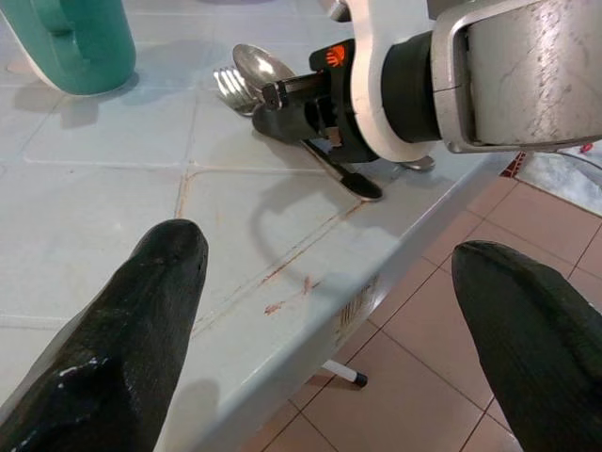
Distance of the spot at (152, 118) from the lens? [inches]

10.6 inches.

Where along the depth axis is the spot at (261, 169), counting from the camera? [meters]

0.222 meters.

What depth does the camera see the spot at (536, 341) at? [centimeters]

6.8 centimeters.

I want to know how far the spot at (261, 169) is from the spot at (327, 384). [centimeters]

74.1 centimeters.

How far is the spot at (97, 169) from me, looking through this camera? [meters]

0.225 meters.

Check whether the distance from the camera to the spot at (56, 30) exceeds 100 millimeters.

Yes.

